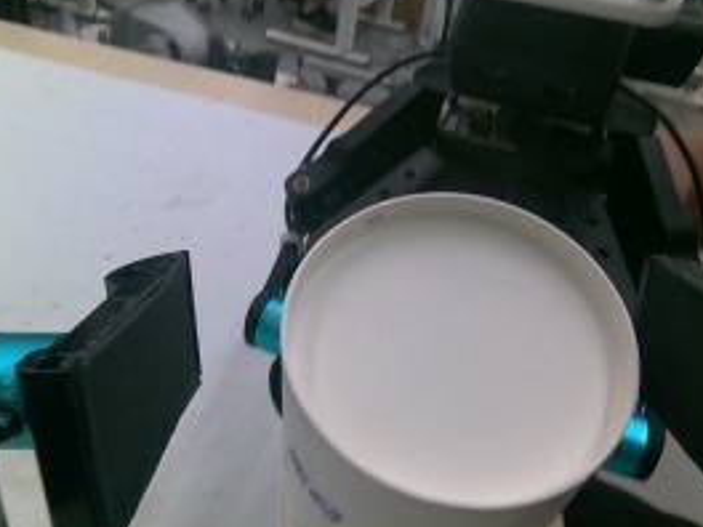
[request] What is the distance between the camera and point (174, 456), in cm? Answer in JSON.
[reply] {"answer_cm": 21.7}
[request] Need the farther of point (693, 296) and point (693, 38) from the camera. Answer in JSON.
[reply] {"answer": "point (693, 38)"}
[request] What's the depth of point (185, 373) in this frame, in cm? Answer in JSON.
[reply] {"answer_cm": 9.7}
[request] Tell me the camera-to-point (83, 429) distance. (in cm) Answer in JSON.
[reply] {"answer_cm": 6.9}
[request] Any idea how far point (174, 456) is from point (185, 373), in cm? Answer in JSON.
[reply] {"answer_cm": 13.7}
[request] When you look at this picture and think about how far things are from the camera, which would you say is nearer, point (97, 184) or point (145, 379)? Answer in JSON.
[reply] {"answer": "point (145, 379)"}
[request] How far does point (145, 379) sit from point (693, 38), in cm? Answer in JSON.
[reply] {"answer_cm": 13.7}
